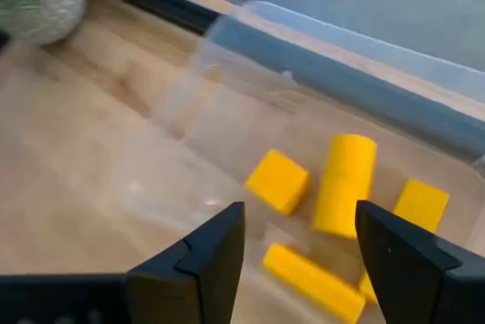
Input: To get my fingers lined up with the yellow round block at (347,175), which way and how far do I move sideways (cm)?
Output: right by 3.3cm
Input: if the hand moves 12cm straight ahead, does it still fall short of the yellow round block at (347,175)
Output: no
